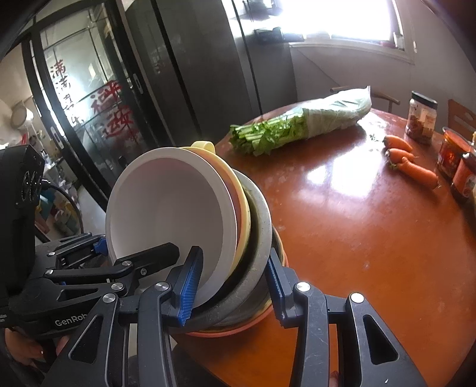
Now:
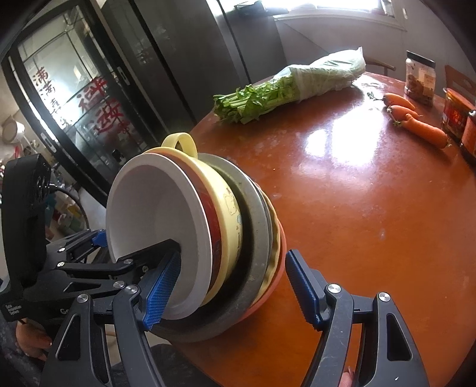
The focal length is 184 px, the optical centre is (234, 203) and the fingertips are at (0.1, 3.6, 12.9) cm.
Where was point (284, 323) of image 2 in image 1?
[280, 332]
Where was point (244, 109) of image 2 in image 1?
[258, 144]
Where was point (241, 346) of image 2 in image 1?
[245, 350]
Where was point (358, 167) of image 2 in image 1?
[353, 207]
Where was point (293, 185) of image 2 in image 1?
[296, 219]
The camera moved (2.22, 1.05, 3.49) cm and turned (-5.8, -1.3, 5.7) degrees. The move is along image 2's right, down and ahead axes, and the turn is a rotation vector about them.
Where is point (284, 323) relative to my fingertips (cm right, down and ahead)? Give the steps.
In image 1: (280, 332)
Lens distortion: too large to triangulate
Depth ≈ 12.6 cm
Right of the camera ≈ 4.2 cm
Down from the camera ≈ 10.0 cm
Offset = (right, down, depth) − fingertips = (4.2, 10.0, 12.6) − (0.1, 3.6, 12.9) = (4.1, 6.4, -0.3) cm
Would the fingertips close on that exact spot? no
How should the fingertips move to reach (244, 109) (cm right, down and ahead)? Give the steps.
In image 1: (258, 144)
Lens distortion: small
Without the rotation = (258, 144) rotated by (5.8, 1.3, -5.7) degrees = (256, 120)
Parallax in x = 256 − 244 = 12 px
Pixels from centre = 256 − 234 = 22 px
Depth = (focal length × move right − pixels from centre × move ahead) ÷ parallax = (184 × 2.22 − 22 × 3.49) ÷ 12 = (408.48 − 76.78) ÷ 12 = 331.7 ÷ 12 = 27.6 cm
Right of the camera ≈ 1.5 cm
Down from the camera ≈ -15.5 cm
Offset = (right, down, depth) − fingertips = (1.5, -15.5, 27.6) − (0.1, 3.6, 12.9) = (1.4, -19.1, 14.7) cm
Would the fingertips close on that exact spot? no
